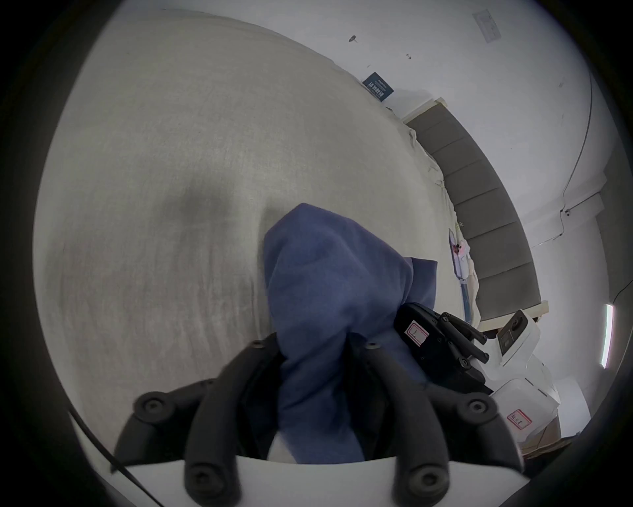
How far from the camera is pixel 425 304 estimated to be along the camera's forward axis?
0.629 ft

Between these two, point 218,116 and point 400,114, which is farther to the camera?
point 400,114

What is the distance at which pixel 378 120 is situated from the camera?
1.400ft

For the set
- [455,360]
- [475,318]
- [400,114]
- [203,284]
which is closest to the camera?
[203,284]

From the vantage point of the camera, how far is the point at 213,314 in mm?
85

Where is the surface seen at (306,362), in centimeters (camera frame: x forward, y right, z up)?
(8.8, -0.6, -5.7)

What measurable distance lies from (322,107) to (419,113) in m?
1.023

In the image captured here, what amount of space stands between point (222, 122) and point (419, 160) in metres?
0.701

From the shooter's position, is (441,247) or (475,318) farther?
(475,318)

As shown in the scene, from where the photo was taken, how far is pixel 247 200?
0.115 metres

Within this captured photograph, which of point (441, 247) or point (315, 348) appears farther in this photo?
point (441, 247)

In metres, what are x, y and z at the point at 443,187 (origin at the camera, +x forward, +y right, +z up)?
(0.657, 0.547, 0.289)

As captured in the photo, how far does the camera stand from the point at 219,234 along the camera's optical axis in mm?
98

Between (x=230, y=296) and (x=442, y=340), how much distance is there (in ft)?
0.553

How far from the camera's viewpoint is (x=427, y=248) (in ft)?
1.073

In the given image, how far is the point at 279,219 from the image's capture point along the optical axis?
128 millimetres

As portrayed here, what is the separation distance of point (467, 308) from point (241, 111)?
0.744 metres

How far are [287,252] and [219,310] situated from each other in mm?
50

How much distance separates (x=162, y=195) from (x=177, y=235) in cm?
2.6

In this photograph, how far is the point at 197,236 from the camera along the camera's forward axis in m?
0.089

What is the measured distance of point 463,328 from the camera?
0.138 meters

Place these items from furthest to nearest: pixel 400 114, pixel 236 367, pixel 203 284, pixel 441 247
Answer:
1. pixel 400 114
2. pixel 441 247
3. pixel 203 284
4. pixel 236 367

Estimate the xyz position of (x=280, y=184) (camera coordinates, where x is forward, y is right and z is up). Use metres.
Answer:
(0.136, -0.028, 0.054)
